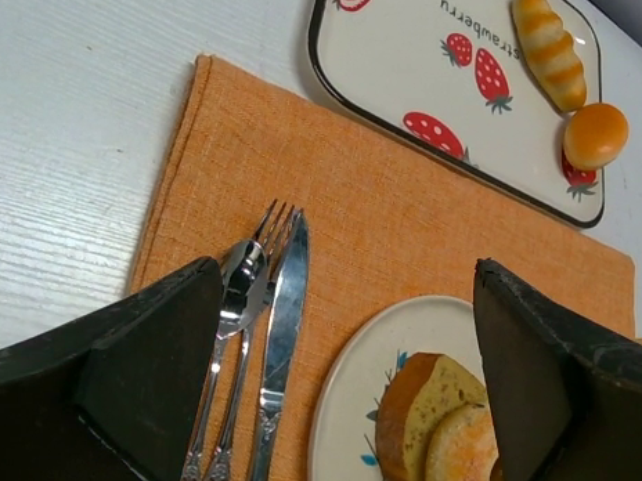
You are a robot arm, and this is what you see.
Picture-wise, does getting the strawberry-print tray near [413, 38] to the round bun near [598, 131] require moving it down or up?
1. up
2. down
2. down
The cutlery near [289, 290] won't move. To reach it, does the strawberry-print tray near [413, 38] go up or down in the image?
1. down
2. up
1. down
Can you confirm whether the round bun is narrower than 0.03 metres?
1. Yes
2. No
2. No
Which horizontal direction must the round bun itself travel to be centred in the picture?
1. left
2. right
1. left
